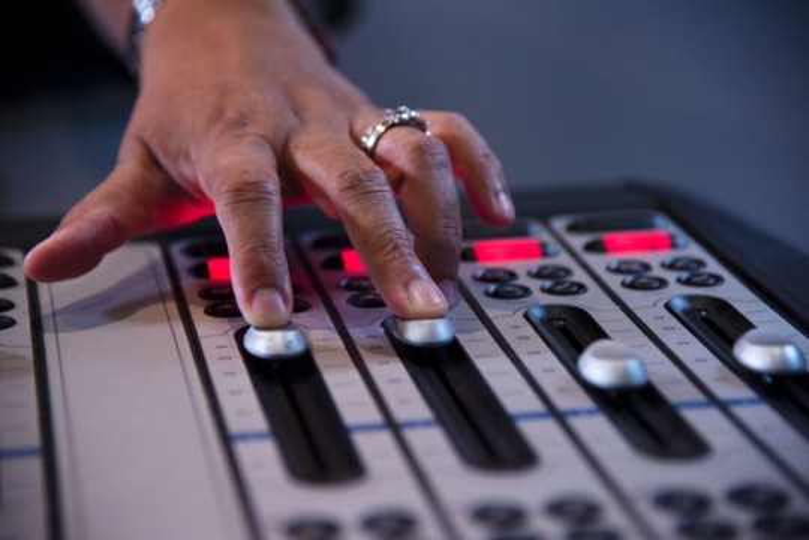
To grasp the fader slot at (619,399), the gripper must open about 1.4 cm.
From the lens, the metal fader cap at (611,366) is about 45.7 cm away.
The object referred to as the silver ring at (388,123) is roughly 2.0 cm long.
The real-world length of the metal fader cap at (611,366) comes to approximately 1.8 cm.
Of the two, the silver ring at (388,123) and the fader slot at (619,399), the one nearest the camera is the fader slot.
